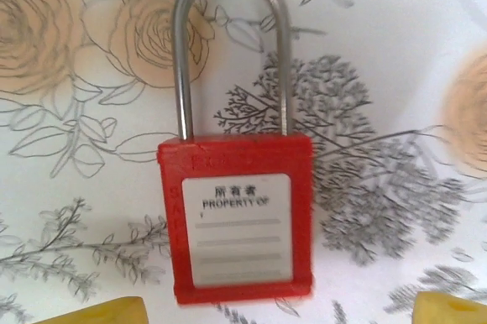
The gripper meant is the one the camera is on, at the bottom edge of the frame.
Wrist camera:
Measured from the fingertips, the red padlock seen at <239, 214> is 32 mm away.
